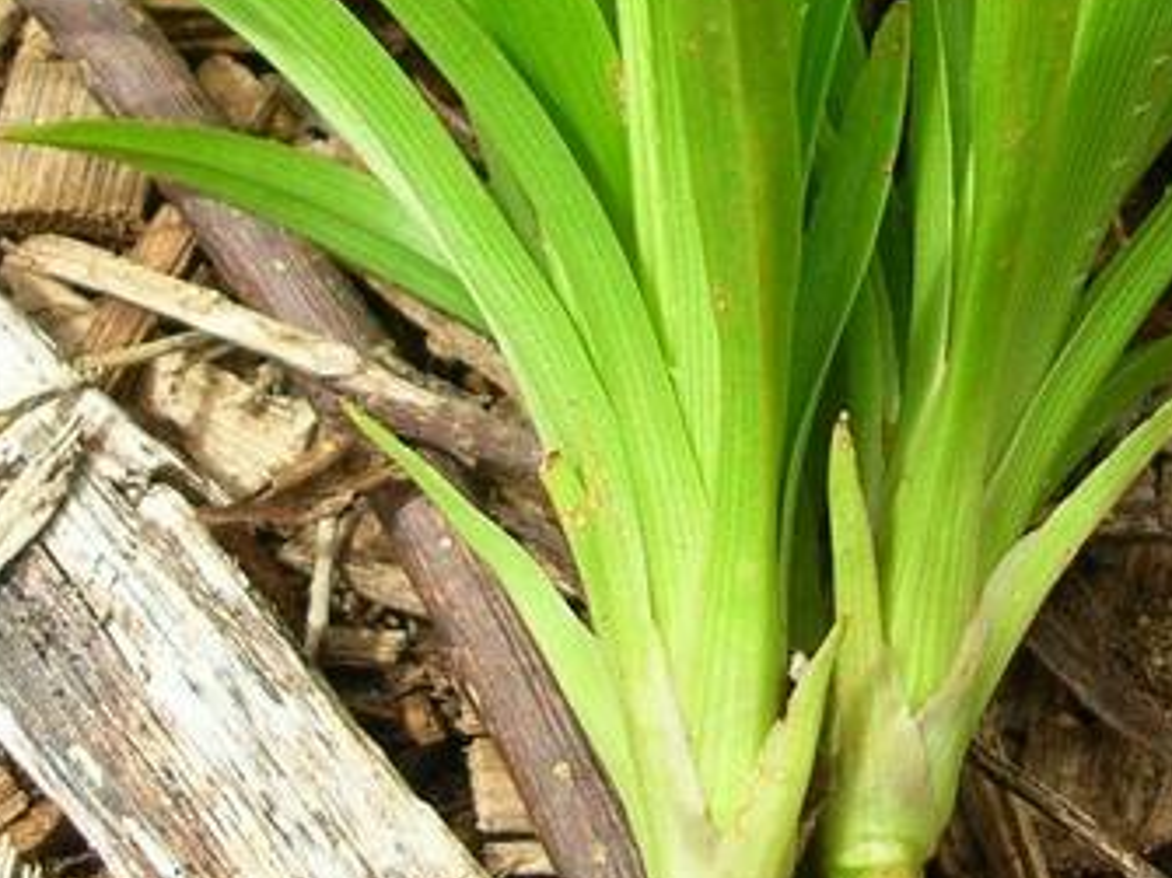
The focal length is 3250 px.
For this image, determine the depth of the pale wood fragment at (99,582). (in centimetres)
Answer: About 25.3 cm
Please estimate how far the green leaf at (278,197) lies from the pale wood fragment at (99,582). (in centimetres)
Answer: About 3.3 cm
